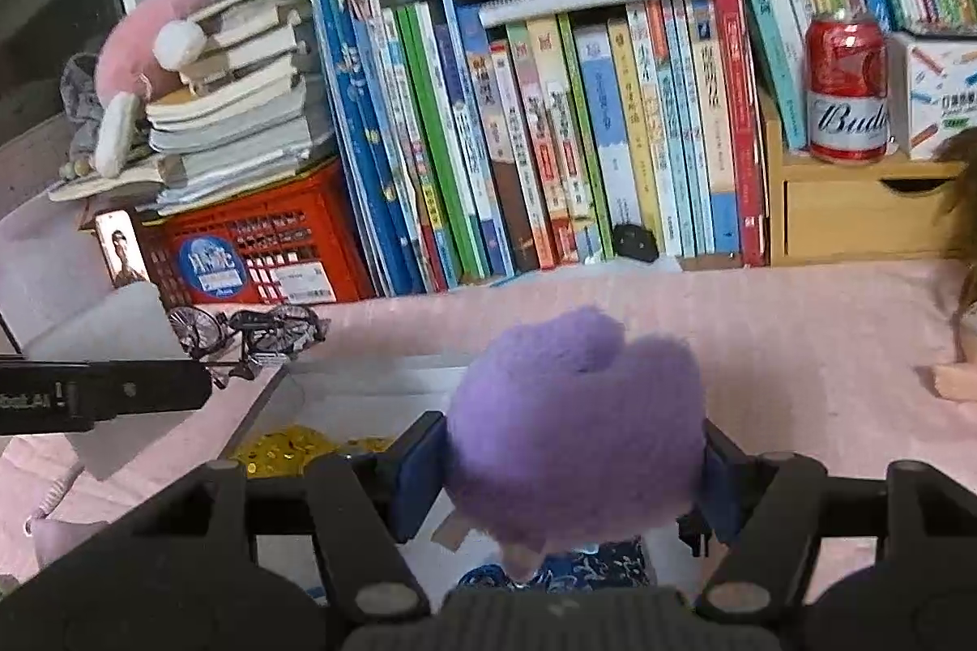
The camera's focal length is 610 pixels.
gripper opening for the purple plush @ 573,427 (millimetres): 58
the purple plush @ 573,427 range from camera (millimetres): 116
